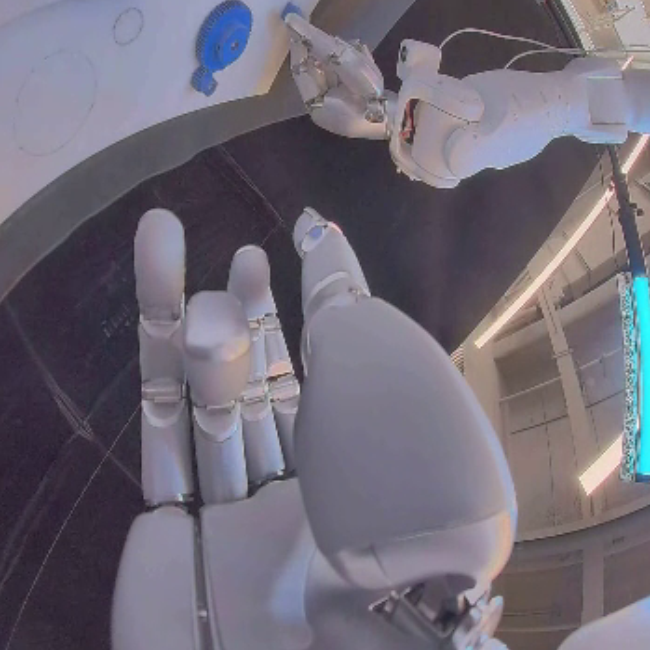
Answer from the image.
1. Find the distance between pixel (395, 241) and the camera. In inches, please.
40.2 inches
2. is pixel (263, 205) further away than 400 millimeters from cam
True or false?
True
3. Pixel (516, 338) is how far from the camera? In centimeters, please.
234.0 centimeters
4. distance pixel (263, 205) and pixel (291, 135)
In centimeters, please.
23.5 centimeters
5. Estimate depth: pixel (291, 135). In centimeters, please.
81.0 centimeters
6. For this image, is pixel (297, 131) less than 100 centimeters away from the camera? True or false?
True
